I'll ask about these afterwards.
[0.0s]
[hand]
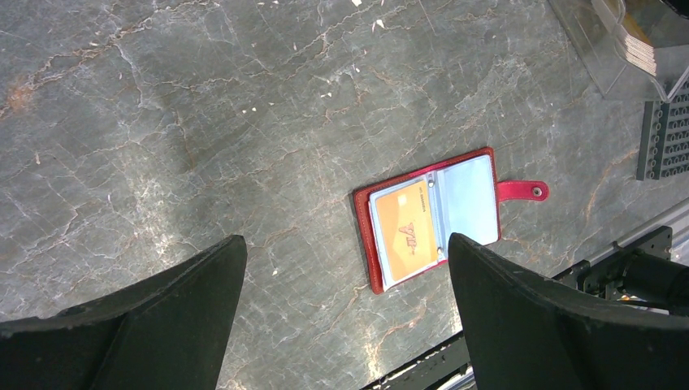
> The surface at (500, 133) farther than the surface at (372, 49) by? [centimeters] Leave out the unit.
7.4
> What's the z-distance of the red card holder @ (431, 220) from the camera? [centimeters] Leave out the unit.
33.6
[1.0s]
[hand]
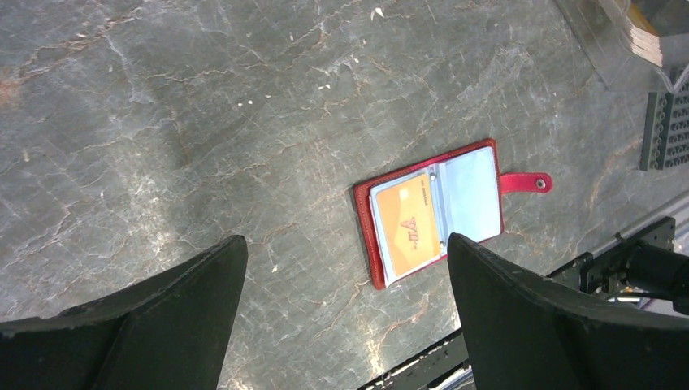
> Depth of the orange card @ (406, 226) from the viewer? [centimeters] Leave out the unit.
31.8
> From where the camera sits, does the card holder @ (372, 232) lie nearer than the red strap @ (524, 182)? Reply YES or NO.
YES.
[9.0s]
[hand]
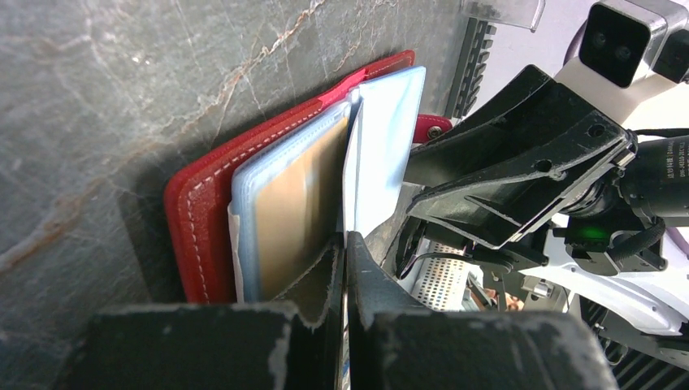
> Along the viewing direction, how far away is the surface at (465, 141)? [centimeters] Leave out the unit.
21.8
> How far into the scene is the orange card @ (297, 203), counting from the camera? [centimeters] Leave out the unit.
10.2
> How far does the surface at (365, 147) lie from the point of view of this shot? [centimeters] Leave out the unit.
15.3
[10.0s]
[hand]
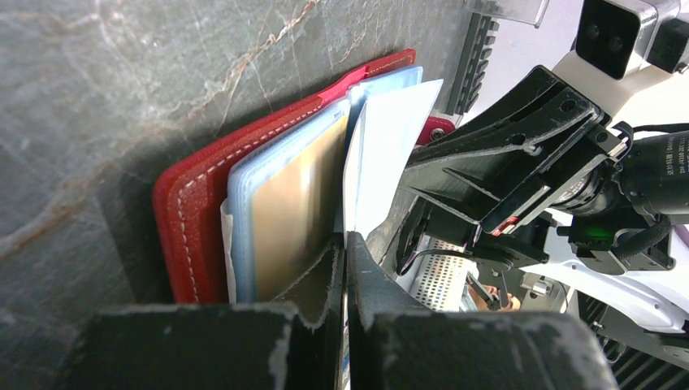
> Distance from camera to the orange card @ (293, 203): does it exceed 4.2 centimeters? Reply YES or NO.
YES.
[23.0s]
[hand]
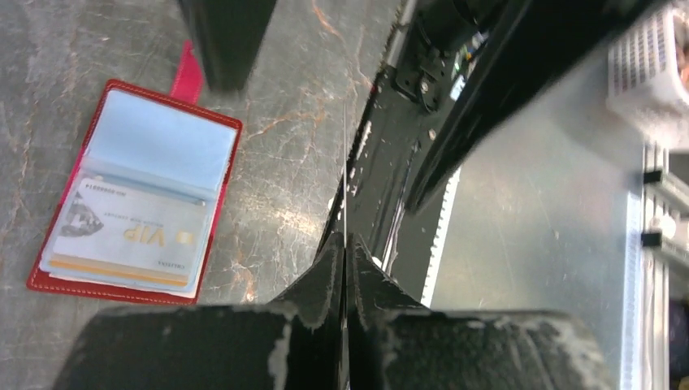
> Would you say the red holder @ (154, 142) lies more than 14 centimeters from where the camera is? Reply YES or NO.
YES.
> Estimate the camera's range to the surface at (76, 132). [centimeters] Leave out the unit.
25.5
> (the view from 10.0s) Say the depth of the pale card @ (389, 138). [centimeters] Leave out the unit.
16.0
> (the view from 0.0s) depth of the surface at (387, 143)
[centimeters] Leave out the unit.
31.0
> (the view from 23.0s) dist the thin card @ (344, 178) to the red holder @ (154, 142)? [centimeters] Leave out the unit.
16.6
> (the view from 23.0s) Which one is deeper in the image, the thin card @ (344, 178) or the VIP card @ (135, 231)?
thin card
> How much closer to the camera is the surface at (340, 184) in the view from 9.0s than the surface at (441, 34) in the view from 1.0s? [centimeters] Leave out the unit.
16.5
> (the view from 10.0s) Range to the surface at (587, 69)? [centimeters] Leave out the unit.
21.9
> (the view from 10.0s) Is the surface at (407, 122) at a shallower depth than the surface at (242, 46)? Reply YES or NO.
NO.
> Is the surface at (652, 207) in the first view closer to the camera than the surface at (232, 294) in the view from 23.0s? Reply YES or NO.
NO.
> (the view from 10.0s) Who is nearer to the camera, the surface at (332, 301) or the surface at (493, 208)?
surface at (332, 301)
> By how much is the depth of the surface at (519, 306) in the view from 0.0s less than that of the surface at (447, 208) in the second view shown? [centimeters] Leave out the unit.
24.8
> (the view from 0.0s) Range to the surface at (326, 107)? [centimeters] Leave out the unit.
28.1
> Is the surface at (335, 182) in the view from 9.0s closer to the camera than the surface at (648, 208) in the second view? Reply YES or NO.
YES.
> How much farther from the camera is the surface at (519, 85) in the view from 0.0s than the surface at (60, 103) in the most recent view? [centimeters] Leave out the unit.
10.3
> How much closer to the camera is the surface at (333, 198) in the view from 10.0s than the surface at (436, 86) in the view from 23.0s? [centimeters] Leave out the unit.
27.9
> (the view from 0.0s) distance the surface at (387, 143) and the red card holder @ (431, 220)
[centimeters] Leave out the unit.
8.7
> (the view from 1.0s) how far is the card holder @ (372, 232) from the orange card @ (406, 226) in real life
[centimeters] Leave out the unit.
3.4
